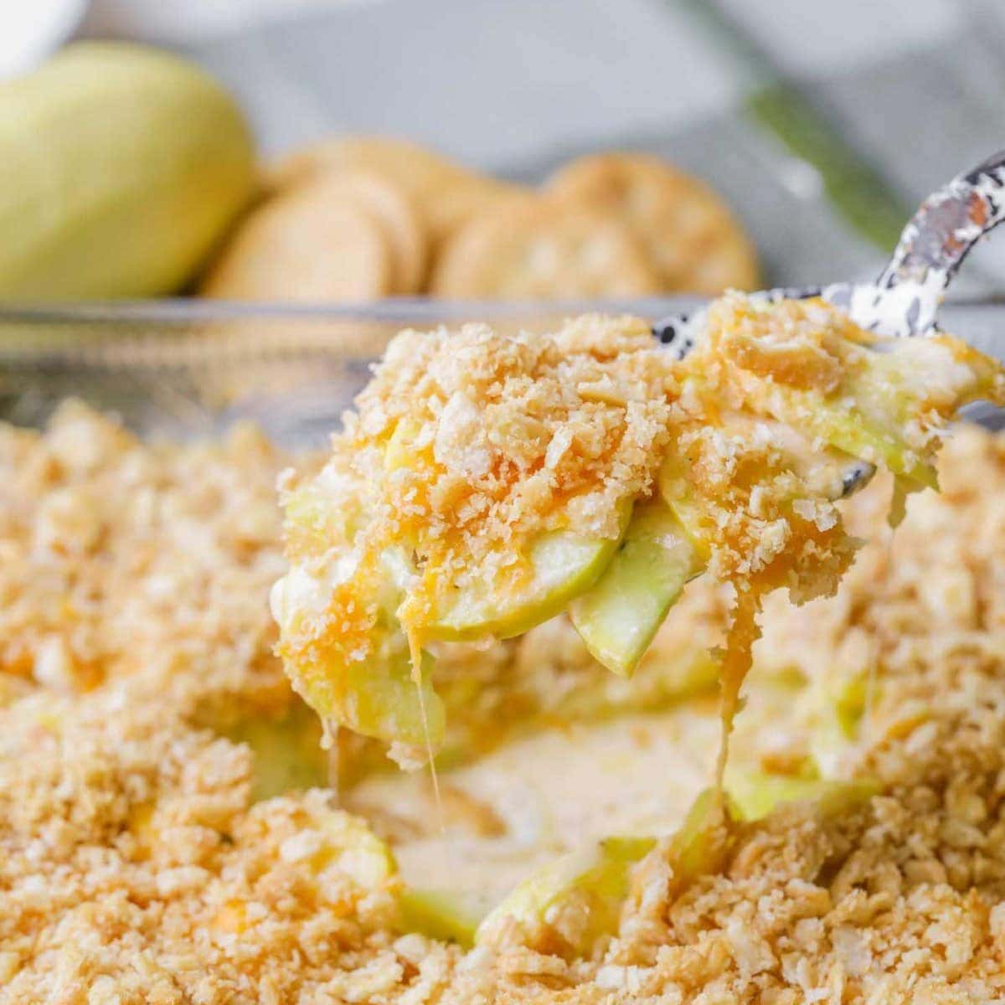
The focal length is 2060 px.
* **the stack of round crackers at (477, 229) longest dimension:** 4.5 inches
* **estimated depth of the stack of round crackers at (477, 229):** 18.0 inches
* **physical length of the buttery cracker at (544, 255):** 1.8 inches
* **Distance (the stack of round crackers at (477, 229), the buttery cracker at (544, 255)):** 0.6 inches
